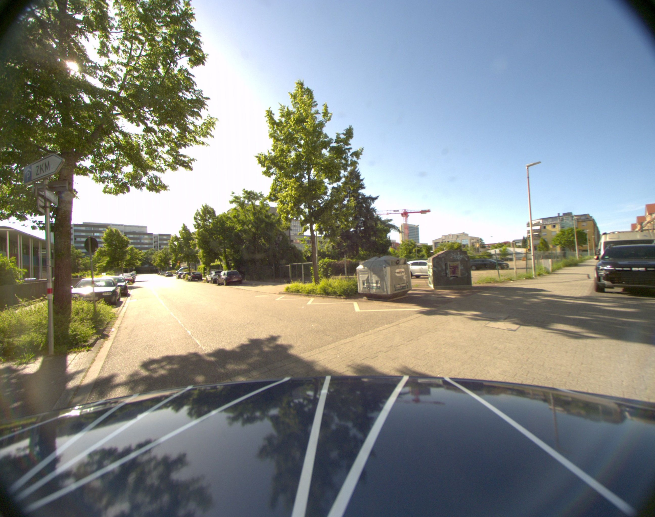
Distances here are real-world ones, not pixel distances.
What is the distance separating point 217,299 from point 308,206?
7286mm

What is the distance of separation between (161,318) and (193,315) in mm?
983

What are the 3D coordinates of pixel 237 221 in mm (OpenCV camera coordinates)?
(-11259, -4856, 28401)

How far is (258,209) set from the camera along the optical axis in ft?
97.1

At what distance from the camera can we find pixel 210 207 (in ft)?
103

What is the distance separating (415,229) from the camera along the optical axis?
55.9 meters

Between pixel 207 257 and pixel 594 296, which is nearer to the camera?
pixel 594 296

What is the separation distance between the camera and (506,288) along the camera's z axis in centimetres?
1061

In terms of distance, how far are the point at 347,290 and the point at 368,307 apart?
192 centimetres

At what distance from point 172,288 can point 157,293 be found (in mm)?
4143

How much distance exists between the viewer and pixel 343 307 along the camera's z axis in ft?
27.5

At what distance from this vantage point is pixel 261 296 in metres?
13.4

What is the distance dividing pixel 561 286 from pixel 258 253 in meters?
27.9

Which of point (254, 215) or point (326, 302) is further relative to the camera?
point (254, 215)

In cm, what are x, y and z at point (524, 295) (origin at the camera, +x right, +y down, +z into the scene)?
(728, 130, 855)

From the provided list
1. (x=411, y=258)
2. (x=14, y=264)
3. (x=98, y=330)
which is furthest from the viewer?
(x=411, y=258)

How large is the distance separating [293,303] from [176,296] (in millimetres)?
10506

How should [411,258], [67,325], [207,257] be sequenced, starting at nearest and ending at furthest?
[67,325] → [207,257] → [411,258]

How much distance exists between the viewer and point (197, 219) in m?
29.6

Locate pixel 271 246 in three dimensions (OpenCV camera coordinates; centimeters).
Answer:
(-771, -191, 3082)

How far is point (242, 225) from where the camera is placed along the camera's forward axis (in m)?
28.8

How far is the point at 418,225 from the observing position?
55.4m

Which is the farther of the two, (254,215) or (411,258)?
(411,258)
